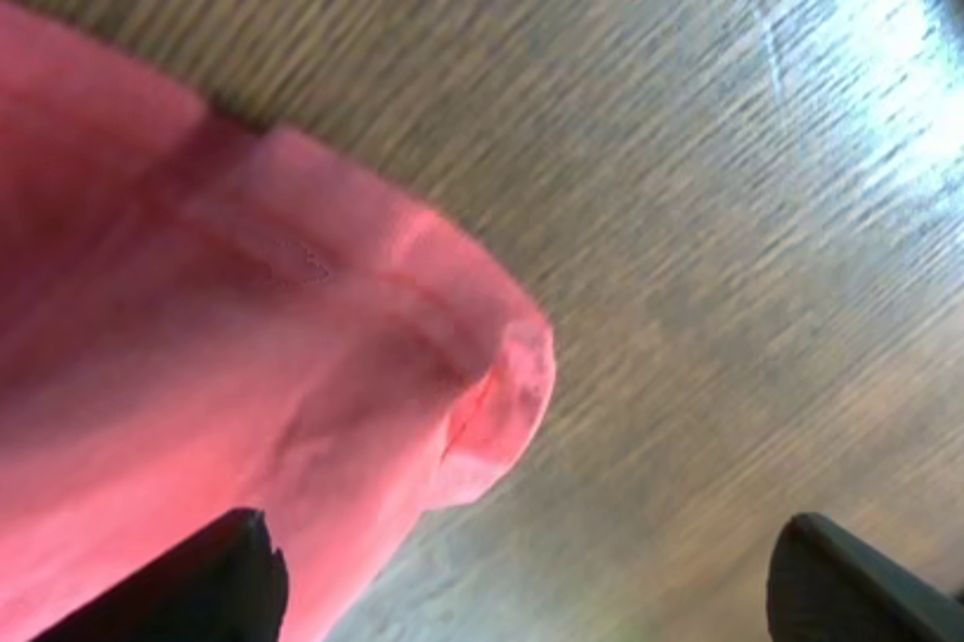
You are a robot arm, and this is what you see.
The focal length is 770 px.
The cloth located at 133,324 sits 0.087 m from the gripper's fingertips.
